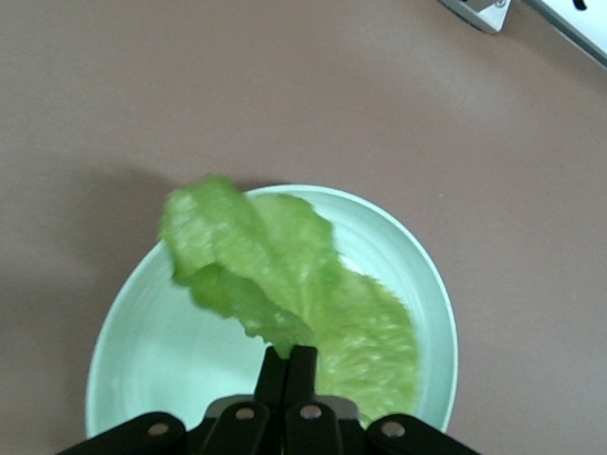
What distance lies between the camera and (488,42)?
33.2 cm

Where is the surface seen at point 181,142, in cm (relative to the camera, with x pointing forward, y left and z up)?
(25.7, 6.3, 4.4)

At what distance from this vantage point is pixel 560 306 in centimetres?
35.8

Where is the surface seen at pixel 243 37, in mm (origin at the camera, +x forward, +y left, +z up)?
(268, 33, 104)

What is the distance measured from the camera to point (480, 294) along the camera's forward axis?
331 millimetres

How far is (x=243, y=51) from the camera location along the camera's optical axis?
0.268 meters

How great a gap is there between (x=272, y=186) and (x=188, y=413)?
0.124 meters

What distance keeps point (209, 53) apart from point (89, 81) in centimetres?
6.2

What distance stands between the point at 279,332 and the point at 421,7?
9.70 inches

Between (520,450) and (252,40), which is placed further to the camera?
(520,450)

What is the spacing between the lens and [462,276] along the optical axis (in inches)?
12.78

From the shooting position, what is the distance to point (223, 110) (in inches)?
10.43

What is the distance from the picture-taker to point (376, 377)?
16.9 cm

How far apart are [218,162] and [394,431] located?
0.607 feet

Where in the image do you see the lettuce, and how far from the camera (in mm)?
(291, 286), 164 mm

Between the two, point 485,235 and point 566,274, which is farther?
point 566,274

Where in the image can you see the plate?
(149, 342)

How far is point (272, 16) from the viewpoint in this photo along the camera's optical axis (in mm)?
274

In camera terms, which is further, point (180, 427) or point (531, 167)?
point (531, 167)
